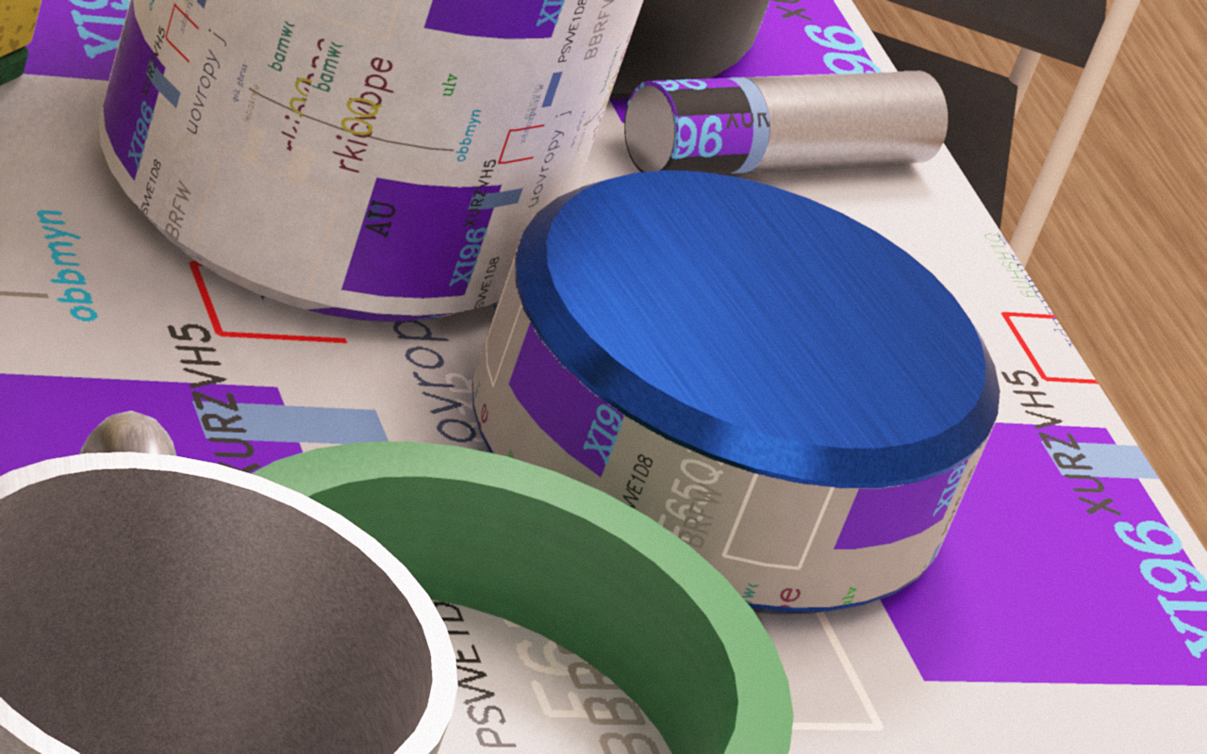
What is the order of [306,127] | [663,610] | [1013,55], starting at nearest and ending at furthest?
[663,610]
[306,127]
[1013,55]

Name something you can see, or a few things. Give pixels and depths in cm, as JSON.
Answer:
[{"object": "can", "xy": [742, 381], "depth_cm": 62.8}]

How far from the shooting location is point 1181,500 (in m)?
2.341

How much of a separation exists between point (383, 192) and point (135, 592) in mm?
161

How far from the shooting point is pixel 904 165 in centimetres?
77.5

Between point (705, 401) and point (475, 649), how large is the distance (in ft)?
0.178

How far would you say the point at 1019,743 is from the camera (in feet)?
2.073

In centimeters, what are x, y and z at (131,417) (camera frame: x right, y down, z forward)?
(-6.3, 0.5, 51.7)

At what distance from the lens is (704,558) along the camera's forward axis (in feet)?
2.057

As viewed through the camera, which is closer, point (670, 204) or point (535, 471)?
point (535, 471)

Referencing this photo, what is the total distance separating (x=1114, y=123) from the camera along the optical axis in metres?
2.709

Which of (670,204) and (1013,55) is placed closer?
(670,204)

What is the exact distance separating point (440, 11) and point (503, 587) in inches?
3.72

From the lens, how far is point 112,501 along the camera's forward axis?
493mm

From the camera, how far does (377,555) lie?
1.609ft

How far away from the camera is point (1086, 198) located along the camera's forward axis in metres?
2.611

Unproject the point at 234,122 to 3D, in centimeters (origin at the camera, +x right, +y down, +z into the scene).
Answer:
(-6.2, -4.3, 65.0)

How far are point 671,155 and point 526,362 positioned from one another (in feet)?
0.358
